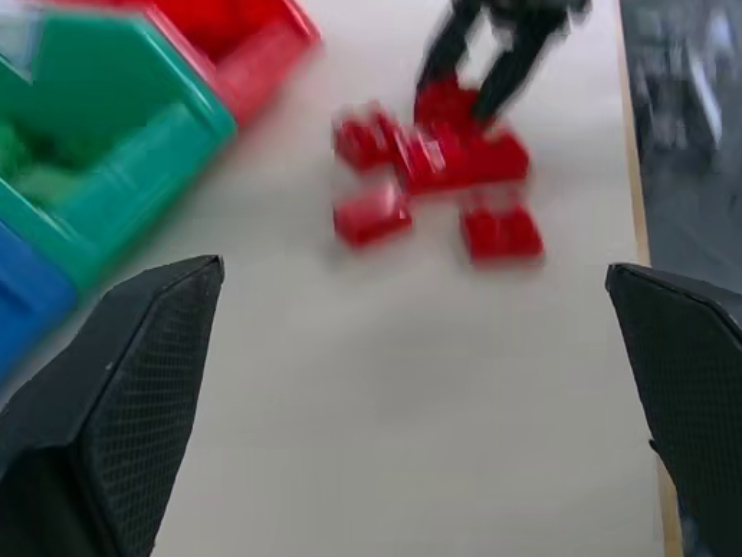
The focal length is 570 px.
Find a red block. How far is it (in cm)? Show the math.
Pixel: (378, 213)
Opposite edges: (337, 231), (407, 201)
Span in the image = √((407 - 337)² + (231 - 201)²) = 76 px
Real span ≈ 3.6 cm
Depth = focal length × real span / span in the image = 570 × 3.6 / 76 = 27.0 cm
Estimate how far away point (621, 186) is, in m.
0.317
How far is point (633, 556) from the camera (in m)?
0.171
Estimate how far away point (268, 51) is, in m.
0.303
